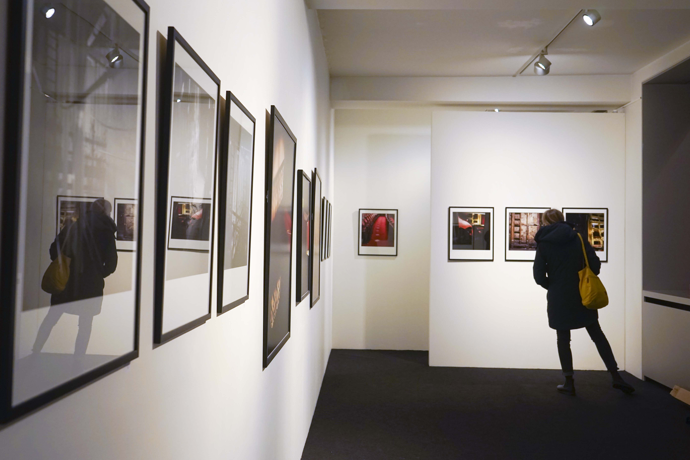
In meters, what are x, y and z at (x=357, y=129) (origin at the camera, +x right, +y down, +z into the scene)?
(0.19, -1.55, 8.42)

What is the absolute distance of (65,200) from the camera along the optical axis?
2.39ft

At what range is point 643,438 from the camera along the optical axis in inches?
176

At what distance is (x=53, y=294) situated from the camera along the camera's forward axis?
0.70 meters

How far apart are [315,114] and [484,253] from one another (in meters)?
3.23

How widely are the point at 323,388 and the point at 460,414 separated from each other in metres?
1.60

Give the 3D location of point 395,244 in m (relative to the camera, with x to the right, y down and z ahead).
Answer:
(0.76, 0.22, 8.39)

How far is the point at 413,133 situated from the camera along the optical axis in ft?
27.8

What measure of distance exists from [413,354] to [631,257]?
3154 mm

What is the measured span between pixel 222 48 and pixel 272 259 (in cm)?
114

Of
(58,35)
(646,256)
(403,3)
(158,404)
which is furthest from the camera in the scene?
(646,256)

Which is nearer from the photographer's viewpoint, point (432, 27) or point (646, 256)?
point (432, 27)

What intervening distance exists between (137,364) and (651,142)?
701 cm

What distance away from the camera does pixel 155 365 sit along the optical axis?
1.12 meters

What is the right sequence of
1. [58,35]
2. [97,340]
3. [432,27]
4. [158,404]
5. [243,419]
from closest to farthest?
1. [58,35]
2. [97,340]
3. [158,404]
4. [243,419]
5. [432,27]

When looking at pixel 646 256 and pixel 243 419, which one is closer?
pixel 243 419

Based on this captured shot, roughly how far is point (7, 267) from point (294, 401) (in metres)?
3.13

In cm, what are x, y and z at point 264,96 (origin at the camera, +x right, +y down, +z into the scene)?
(-34, -56, 231)

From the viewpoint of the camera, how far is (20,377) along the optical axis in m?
0.66

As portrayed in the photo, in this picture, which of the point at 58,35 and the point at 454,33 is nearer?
the point at 58,35

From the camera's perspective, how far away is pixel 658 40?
18.9 feet

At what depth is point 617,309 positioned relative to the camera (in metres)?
7.05

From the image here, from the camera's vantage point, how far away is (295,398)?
3.66m
